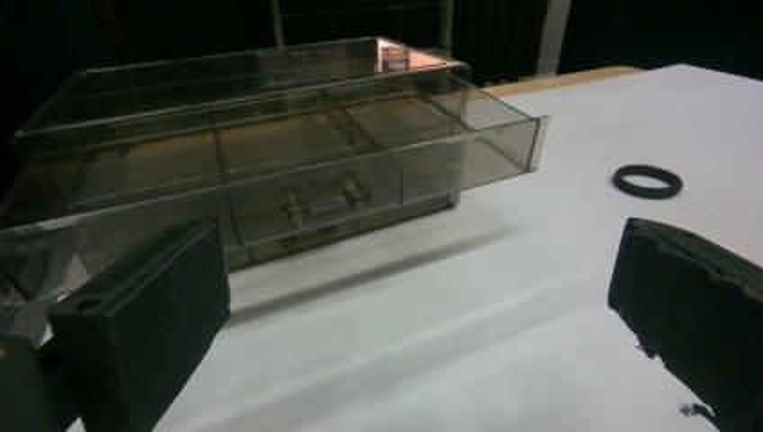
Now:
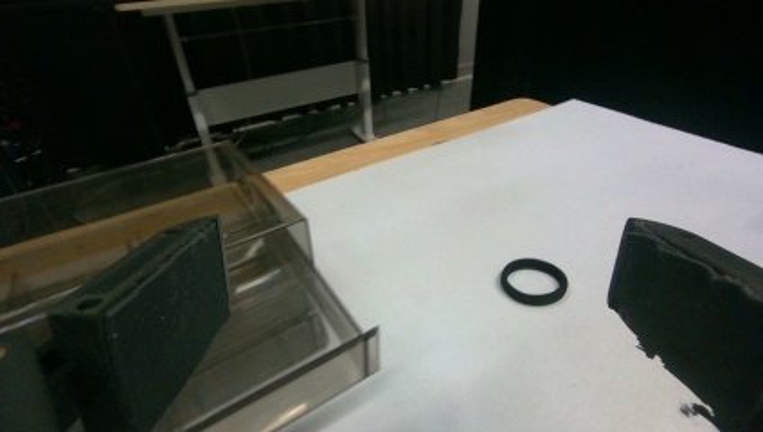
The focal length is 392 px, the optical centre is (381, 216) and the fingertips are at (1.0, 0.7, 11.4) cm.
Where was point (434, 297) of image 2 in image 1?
[549, 185]
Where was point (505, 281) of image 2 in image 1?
[619, 178]
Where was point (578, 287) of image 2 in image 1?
[692, 189]
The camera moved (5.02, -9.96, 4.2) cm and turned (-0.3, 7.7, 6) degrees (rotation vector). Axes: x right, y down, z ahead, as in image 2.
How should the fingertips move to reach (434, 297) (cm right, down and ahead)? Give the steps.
In image 1: (549, 185)
Lens distortion: small
Without the rotation = (549, 185) rotated by (0.3, -7.7, -6) degrees = (486, 170)
Parallax in y = 170 - 297 = -127 px
Pixels from centre = 170 - 216 = -46 px
Depth = (focal length · move down - pixels from centre · move ahead) / parallax = (392 · (-9.96) - (-46) · 4.2) / (-127) = (-3904.32 - (-193.2)) / (-127) = -3711.12 / (-127) = 29.2 cm
Right of the camera = (x - centre x) · depth / focal length = (434 - 381) · 29.2 / 392 = 3.9 cm
Down from the camera = (y - centre y) · depth / focal length = (297 - 216) · 29.2 / 392 = 6.0 cm
From the fingertips = (right, down, depth) - fingertips = (3.9, 6.0, 29.2) - (1.0, 0.7, 11.4) = (2.9, 5.3, 17.8) cm
Between the fingers? no
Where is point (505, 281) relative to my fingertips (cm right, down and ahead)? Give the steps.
In image 1: (619, 178)
Lens distortion: small
Without the rotation = (619, 178) rotated by (0.3, -7.7, -6) degrees = (547, 158)
Parallax in y = 158 - 281 = -123 px
Pixels from centre = 158 - 216 = -58 px
Depth = (focal length · move down - pixels from centre · move ahead) / parallax = (392 · (-9.96) - (-58) · 4.2) / (-123) = (-3904.32 - (-243.6)) / (-123) = -3660.72 / (-123) = 29.8 cm
Right of the camera = (x - centre x) · depth / focal length = (505 - 381) · 29.8 / 392 = 9.4 cm
Down from the camera = (y - centre y) · depth / focal length = (281 - 216) · 29.8 / 392 = 4.9 cm
From the fingertips = (right, down, depth) - fingertips = (9.4, 4.9, 29.8) - (1.0, 0.7, 11.4) = (8.4, 4.2, 18.4) cm
Between the fingers? no
